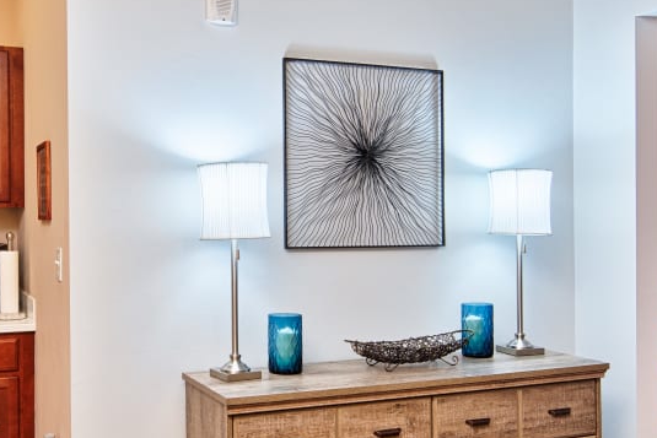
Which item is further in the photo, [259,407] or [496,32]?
[496,32]

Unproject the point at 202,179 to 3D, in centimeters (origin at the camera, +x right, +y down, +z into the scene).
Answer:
(-42, -13, 244)

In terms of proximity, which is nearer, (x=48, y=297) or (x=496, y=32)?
(x=48, y=297)

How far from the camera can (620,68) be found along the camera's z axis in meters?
3.38

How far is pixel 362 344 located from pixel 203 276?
61cm

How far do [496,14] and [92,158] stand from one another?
1862 mm

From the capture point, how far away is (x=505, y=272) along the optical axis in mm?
3340

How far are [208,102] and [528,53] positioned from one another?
1520 millimetres

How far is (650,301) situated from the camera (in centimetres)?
333

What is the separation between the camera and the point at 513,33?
340 cm

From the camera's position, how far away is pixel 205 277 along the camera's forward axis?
2.61 meters

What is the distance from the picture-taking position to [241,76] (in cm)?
270

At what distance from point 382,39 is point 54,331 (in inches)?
67.2

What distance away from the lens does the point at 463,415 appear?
2.68 m

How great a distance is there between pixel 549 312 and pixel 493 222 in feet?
1.98

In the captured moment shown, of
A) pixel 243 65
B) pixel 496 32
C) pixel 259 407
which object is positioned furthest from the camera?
pixel 496 32

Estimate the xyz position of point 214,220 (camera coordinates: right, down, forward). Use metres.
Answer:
(-0.38, 0.00, 2.40)

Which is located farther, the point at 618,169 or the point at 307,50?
the point at 618,169

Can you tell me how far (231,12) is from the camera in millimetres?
2657

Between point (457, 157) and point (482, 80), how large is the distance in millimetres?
355

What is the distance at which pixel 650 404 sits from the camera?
335cm

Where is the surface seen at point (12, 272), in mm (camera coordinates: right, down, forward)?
(-1488, 256, 3299)

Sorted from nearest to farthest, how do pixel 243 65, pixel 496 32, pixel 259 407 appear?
pixel 259 407 → pixel 243 65 → pixel 496 32
